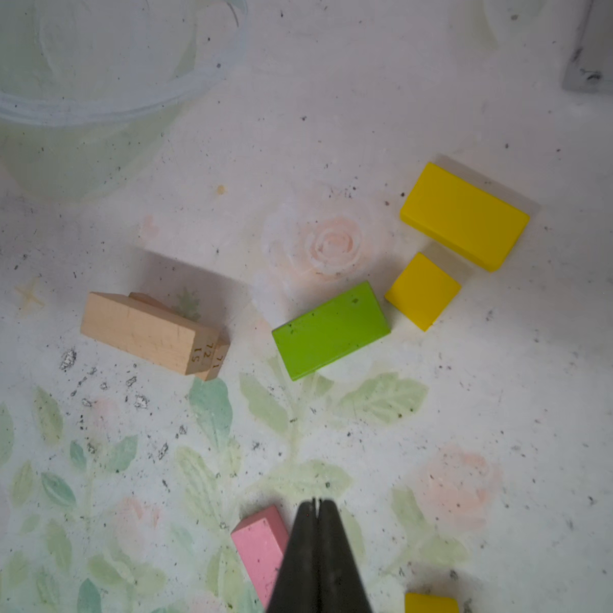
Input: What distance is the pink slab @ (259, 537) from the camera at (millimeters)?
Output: 211 millimeters
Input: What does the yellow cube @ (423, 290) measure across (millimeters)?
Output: 29 millimeters
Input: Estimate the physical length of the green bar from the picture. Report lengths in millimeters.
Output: 59 millimeters
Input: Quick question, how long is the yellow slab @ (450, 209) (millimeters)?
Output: 59 millimeters
